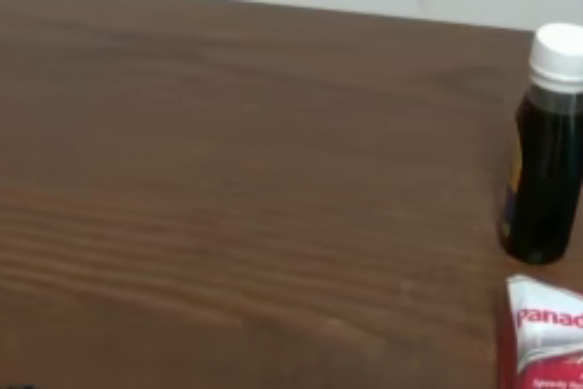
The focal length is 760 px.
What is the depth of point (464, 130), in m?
0.476
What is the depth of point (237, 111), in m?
0.482
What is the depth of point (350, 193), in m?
0.413
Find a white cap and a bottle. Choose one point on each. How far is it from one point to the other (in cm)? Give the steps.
White cap: at (565, 45), depth ≈ 31.9 cm
Bottle: at (549, 160), depth ≈ 33.9 cm
Gap in the image plane ≈ 4.8 cm
Depth gap = 33.9 − 31.9 = 2.0 cm
Straight-line distance = √(gap in the image plane² + depth gap²) = √(4.8² + 2.0²) = 5.2 cm
